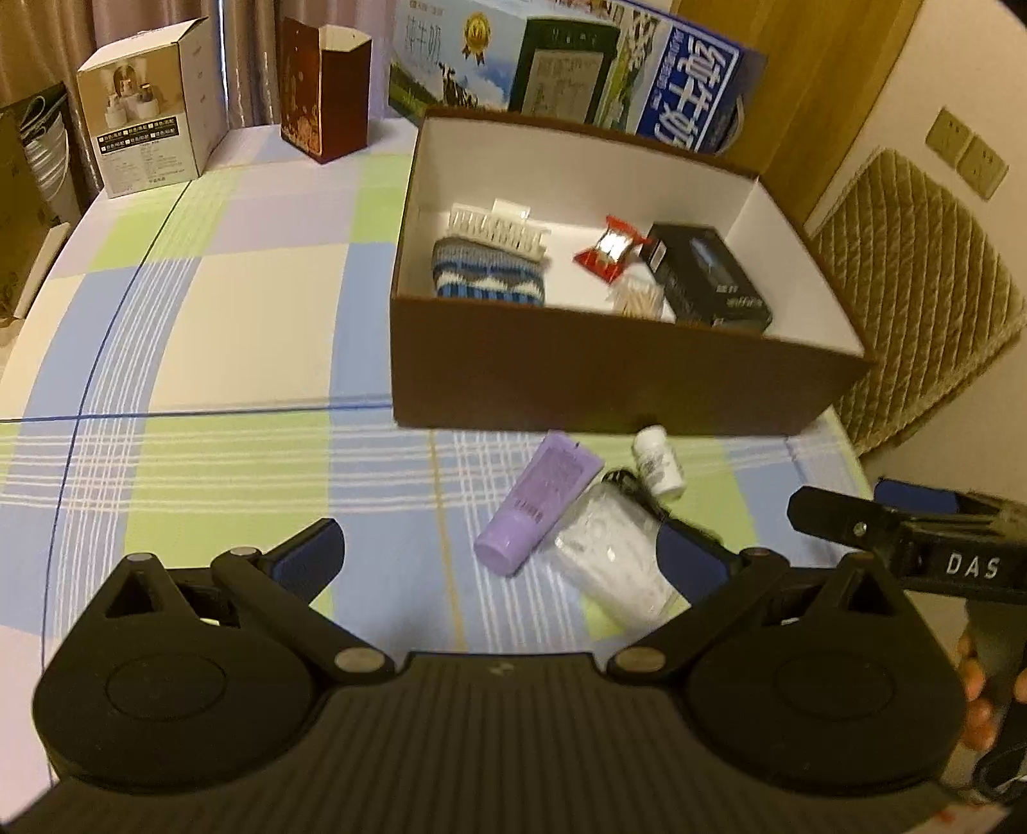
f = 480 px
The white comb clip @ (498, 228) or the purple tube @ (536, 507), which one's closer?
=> The purple tube.
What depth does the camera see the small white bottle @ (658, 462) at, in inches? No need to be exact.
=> 12 inches.
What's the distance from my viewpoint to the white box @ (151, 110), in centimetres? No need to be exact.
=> 33 centimetres.
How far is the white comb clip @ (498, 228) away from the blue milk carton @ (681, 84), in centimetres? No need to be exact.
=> 31 centimetres.
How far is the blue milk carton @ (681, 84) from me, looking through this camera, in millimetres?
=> 434 millimetres.
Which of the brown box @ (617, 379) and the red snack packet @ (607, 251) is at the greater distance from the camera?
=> The red snack packet.
